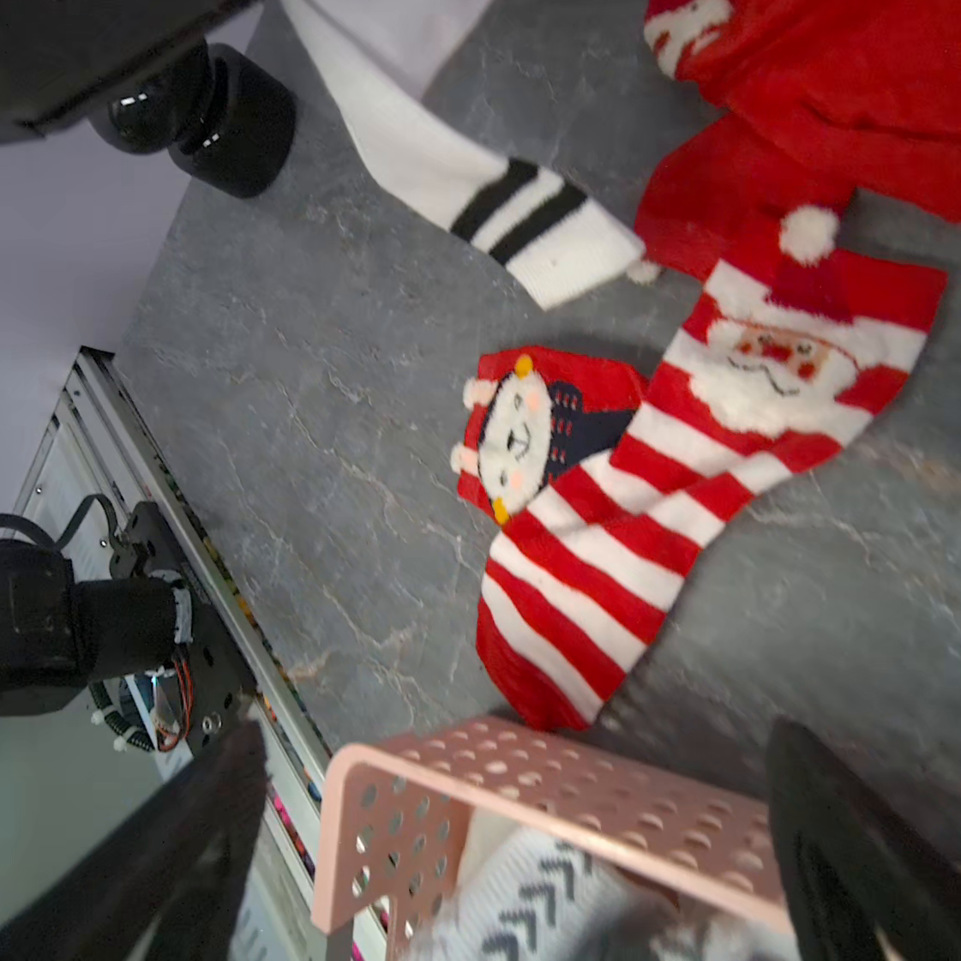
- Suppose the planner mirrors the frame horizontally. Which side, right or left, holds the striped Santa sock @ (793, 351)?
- Left
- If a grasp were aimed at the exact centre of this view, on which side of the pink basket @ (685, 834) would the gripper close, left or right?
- Left
